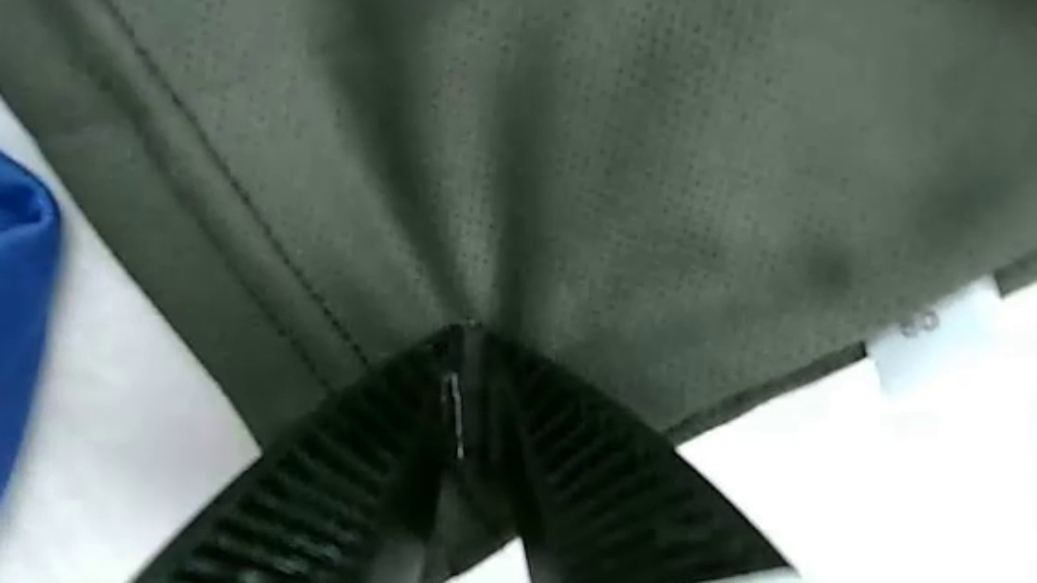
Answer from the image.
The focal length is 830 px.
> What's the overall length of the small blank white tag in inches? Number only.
0.7
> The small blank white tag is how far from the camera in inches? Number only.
4.8
